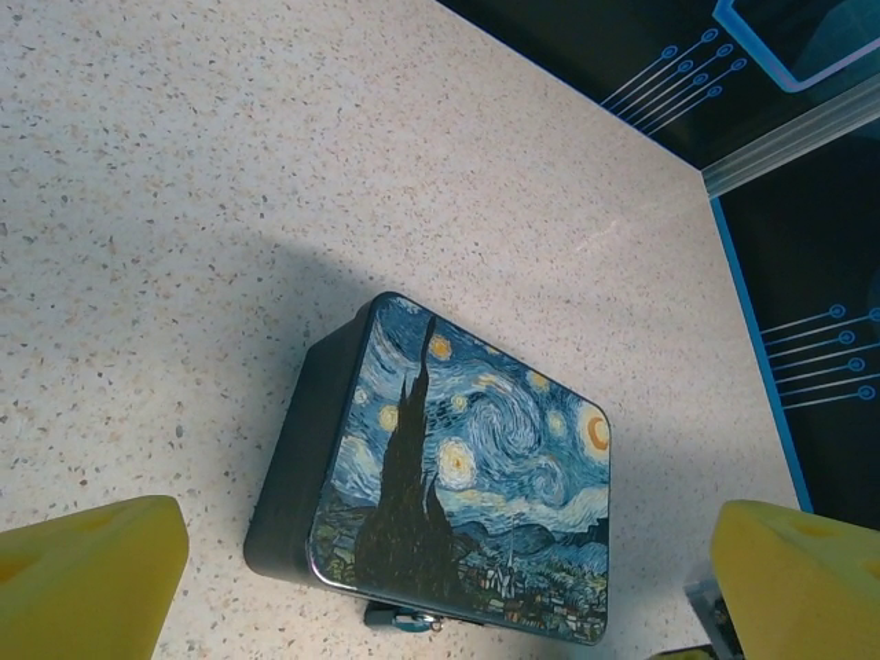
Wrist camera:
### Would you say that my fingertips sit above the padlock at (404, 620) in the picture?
yes

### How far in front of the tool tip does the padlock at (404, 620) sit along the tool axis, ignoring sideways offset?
9.3 cm

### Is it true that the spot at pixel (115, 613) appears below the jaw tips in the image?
yes

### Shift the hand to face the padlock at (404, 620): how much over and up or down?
1.9 cm to the left, then 16.3 cm down

